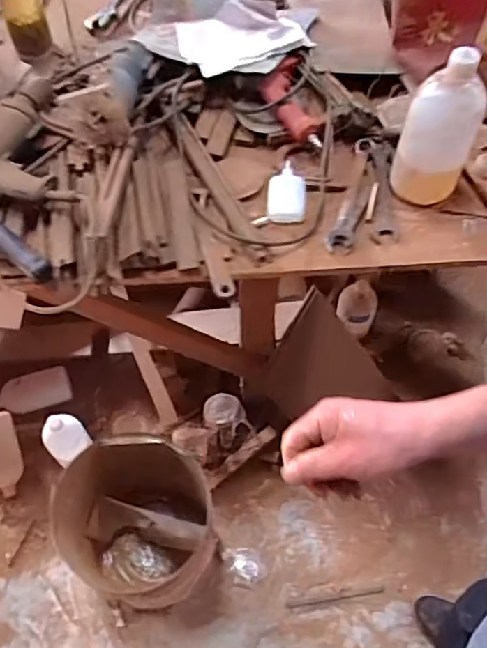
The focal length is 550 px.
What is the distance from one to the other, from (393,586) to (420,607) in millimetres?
65

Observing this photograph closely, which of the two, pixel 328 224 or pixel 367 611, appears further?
pixel 367 611

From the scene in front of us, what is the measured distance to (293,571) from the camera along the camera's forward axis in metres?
1.221

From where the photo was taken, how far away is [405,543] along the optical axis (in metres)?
1.262

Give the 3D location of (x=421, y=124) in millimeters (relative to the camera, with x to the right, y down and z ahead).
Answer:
(230, -260, 786)

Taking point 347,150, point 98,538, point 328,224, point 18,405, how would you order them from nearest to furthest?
1. point 328,224
2. point 347,150
3. point 98,538
4. point 18,405

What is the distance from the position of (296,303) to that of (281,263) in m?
0.602

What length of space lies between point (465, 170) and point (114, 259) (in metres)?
0.536

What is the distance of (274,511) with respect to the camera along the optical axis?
4.256ft

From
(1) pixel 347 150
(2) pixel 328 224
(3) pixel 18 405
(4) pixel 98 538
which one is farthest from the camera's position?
(3) pixel 18 405

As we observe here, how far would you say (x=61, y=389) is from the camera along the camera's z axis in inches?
54.46

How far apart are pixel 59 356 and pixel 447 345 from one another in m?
1.021

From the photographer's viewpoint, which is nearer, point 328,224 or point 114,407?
point 328,224

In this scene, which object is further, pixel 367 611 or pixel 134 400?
pixel 134 400

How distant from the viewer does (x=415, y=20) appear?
94.2 cm

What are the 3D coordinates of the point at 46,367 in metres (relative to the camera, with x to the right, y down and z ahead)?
(-0.521, 0.120, 1.387)

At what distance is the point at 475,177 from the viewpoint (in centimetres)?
87.7

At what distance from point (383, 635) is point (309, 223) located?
0.886 m

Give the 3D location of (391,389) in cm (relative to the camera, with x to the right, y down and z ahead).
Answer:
(37.5, 18.1, 146.7)

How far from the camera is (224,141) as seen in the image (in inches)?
37.20

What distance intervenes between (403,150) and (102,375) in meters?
0.918

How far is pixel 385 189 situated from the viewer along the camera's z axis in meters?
0.902

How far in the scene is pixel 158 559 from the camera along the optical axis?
1.214 meters
